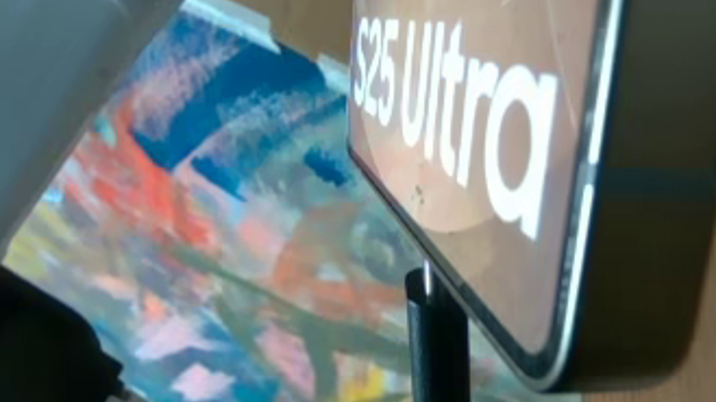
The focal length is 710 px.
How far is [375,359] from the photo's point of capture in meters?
1.196

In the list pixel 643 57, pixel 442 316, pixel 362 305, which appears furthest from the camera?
pixel 362 305

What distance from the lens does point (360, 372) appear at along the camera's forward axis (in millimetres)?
1231

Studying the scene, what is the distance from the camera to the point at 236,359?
1293 millimetres

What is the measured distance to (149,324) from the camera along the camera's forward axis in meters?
1.281

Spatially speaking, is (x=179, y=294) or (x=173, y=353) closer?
(x=179, y=294)

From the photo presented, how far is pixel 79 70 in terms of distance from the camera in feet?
0.779

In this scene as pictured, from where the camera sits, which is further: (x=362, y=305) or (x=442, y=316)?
(x=362, y=305)

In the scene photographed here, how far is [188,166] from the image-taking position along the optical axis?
989 millimetres

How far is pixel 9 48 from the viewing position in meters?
0.230

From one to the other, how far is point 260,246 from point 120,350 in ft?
1.547

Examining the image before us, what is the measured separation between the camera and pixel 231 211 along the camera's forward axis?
3.377 ft

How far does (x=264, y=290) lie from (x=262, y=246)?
101 millimetres

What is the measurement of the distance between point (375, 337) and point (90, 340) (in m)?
0.851

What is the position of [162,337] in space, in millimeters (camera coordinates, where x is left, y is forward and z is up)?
(346, 1297, -246)

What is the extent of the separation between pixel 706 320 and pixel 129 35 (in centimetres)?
43.7

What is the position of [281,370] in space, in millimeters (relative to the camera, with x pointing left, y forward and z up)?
(133, 1282, -305)

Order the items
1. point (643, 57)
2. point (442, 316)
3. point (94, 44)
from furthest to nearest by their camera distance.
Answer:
point (94, 44) > point (442, 316) > point (643, 57)

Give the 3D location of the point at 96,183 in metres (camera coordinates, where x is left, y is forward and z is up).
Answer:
(0.375, 1.062, 0.025)

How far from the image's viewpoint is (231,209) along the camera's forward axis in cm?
102.9

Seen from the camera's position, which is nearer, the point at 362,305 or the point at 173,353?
the point at 362,305

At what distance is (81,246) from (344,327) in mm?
442

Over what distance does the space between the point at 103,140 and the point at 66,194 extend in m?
0.151
